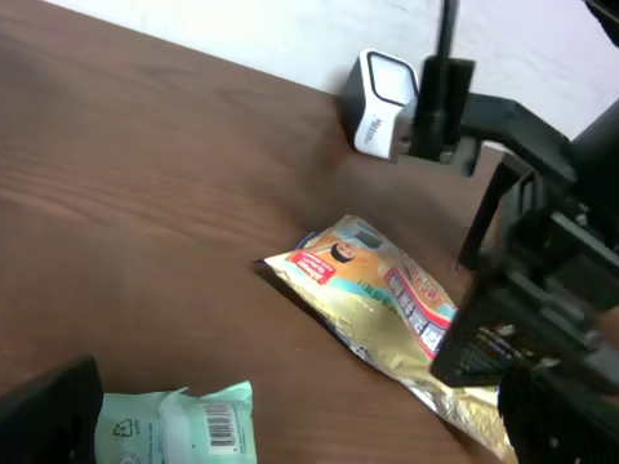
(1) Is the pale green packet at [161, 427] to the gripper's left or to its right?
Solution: left
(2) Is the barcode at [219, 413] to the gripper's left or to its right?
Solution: left
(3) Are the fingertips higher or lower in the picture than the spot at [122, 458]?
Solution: higher
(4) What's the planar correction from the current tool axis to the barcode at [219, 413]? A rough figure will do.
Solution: left: 2 inches, then down: 4 inches
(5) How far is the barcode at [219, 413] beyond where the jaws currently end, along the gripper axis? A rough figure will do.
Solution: around 3 inches
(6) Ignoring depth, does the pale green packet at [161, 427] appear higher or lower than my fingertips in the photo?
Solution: lower
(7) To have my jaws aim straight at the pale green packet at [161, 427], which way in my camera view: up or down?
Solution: down
